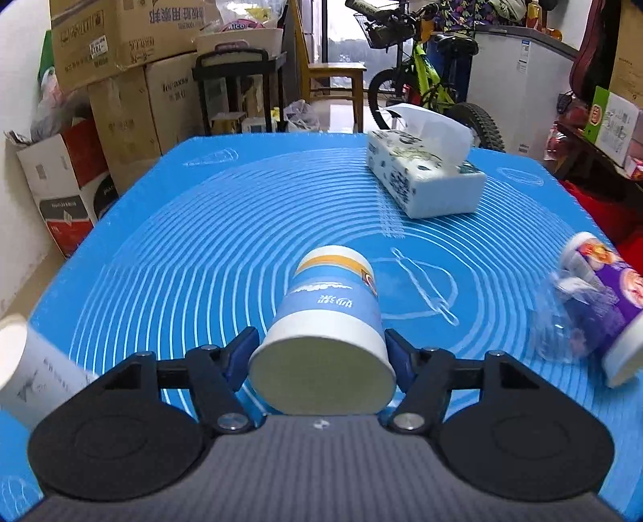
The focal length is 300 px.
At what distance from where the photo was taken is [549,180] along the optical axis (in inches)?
15.21

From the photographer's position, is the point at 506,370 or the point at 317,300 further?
the point at 317,300

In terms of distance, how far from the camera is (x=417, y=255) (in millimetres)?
247

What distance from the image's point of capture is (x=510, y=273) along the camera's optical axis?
22.9 centimetres

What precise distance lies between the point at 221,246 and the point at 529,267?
286 mm

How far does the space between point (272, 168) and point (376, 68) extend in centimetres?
265.5

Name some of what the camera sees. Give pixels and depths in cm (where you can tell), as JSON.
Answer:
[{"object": "white paper cup", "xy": [36, 369]}, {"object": "blue mat", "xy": [200, 240], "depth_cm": 26.3}, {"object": "tissue box", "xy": [422, 176], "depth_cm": 25.4}]

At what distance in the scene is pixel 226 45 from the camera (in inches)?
20.70

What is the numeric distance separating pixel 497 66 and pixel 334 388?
1587mm

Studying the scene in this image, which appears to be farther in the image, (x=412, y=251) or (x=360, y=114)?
(x=360, y=114)

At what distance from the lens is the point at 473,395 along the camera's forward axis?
0.154 metres

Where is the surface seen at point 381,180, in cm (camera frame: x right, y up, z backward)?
(6.8, 9.5, -32.9)

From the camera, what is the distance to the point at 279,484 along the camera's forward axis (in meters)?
0.041

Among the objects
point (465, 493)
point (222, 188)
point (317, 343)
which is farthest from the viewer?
point (222, 188)

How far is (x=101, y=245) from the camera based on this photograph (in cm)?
26.0

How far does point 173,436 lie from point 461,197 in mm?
301

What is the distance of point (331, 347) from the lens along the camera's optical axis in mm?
104

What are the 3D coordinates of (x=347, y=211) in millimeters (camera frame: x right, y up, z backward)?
(25, 51, -294)
